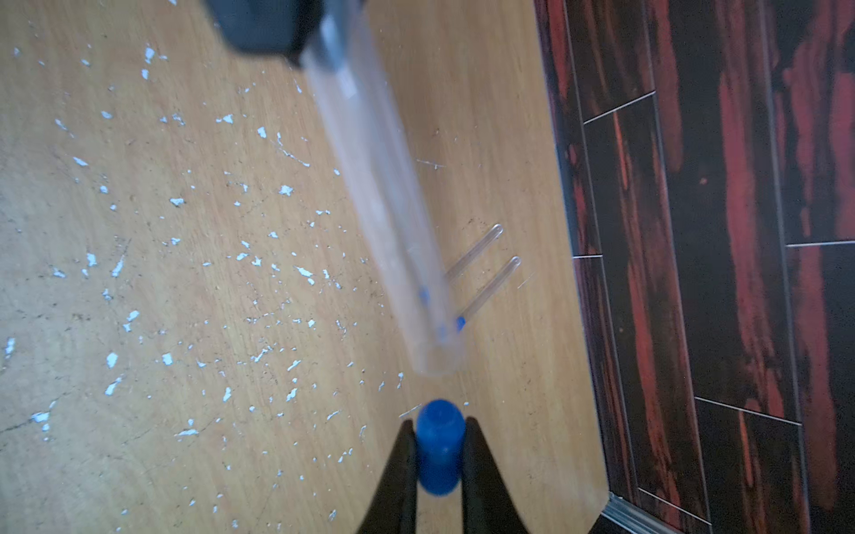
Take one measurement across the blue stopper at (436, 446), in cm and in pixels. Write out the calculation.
Actual size: about 1.2 cm
Edge pixels: (417, 446), (461, 448)
Size in the image = sqrt((461 - 417)^2 + (448 - 446)^2) = 44 px
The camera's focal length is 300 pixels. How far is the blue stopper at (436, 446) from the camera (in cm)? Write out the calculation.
Depth = focal length * actual size / size in the image = 300 * 1.2 / 44 = 8.2 cm
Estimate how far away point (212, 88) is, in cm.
25.2
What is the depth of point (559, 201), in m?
0.56
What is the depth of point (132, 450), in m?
0.21
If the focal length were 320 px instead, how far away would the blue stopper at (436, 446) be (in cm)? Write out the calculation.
Depth = focal length * actual size / size in the image = 320 * 1.2 / 44 = 8.7 cm
